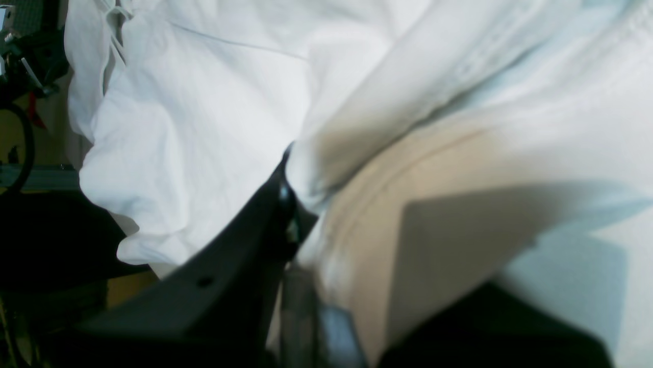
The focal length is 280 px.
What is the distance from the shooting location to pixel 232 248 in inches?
2.62

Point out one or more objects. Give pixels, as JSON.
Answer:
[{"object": "T-shirt", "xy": [204, 102]}]

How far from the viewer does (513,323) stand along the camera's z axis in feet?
0.16

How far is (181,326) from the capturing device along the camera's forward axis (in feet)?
0.15
